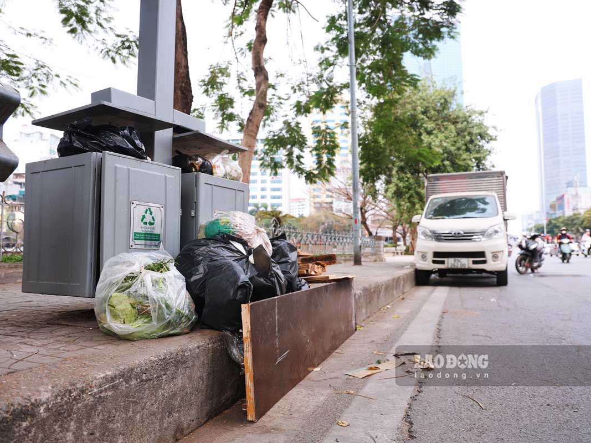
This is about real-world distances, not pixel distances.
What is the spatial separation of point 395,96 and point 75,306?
8.92 metres

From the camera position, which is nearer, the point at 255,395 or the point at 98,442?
the point at 98,442

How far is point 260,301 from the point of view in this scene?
7.74 feet

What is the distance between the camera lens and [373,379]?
120 inches

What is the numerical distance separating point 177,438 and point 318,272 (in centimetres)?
249

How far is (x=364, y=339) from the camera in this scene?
4369 millimetres

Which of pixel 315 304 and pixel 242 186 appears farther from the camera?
pixel 242 186

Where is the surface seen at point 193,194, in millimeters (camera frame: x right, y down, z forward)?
(-885, -236, 3567)

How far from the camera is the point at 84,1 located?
7182 millimetres

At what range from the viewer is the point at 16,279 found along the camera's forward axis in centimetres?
626

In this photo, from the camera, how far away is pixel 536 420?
2.29m

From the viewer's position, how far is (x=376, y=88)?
9.74 meters

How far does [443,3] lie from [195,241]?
26.2 feet

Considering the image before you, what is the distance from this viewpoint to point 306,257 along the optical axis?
4.66m

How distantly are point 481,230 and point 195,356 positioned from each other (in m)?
7.70

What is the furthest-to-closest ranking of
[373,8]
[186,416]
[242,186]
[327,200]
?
[327,200]
[373,8]
[242,186]
[186,416]

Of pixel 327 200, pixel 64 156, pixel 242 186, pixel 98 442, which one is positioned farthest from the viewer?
pixel 327 200

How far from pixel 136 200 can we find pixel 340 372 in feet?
6.63

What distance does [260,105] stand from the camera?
301 inches

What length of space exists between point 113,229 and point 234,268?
961 mm

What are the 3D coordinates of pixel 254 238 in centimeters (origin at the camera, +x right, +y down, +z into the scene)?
(-32, 14, 326)

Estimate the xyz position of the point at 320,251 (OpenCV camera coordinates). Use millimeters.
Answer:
(782, 914, 12847)

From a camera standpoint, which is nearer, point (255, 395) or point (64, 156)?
point (255, 395)
